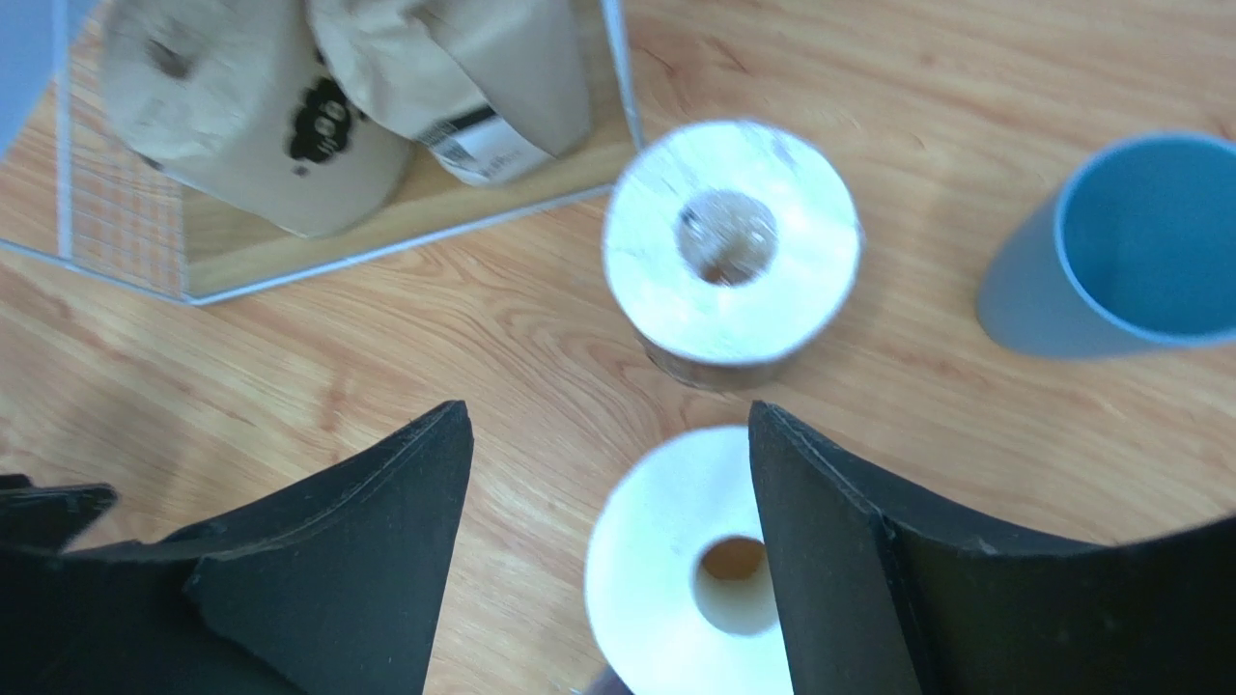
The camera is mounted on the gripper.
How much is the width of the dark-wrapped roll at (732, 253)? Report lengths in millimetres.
101mm
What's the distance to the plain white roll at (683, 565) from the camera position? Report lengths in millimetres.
224mm
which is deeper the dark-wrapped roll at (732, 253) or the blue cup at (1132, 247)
the blue cup
